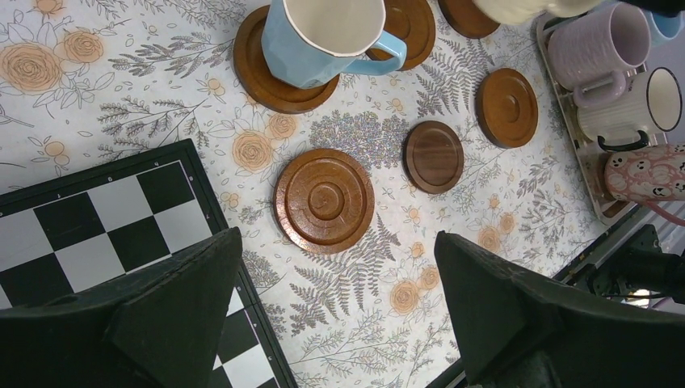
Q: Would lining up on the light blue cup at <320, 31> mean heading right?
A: nope
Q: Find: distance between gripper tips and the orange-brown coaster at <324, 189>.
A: Approximately 21.8 cm.
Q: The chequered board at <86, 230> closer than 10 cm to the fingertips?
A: nope
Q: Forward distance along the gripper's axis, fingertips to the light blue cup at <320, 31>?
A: Close to 23.3 cm.
